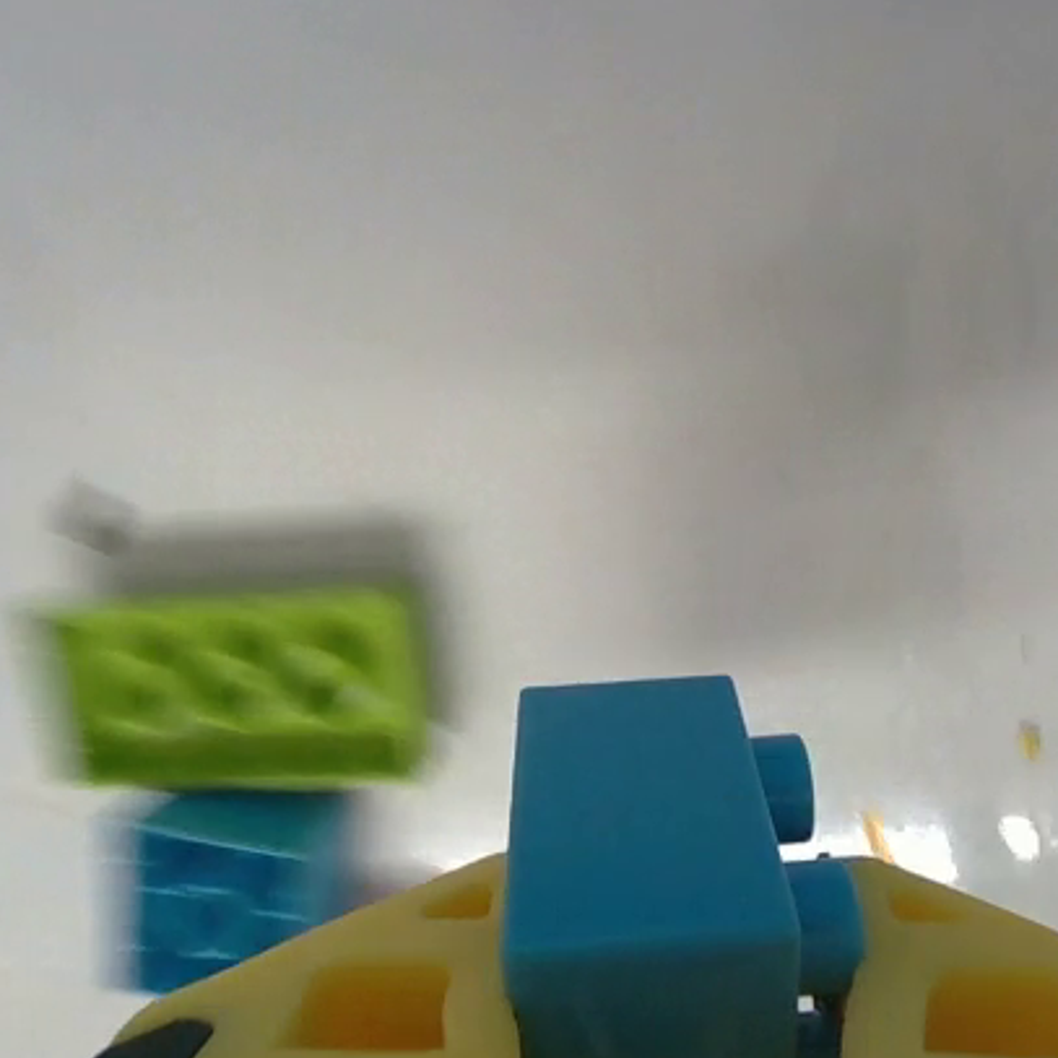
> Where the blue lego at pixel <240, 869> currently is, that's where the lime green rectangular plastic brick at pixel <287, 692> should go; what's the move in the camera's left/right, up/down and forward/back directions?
left by 0.8 centimetres, down by 2.9 centimetres, forward by 0.0 centimetres
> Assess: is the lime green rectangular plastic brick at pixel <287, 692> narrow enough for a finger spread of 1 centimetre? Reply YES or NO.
NO
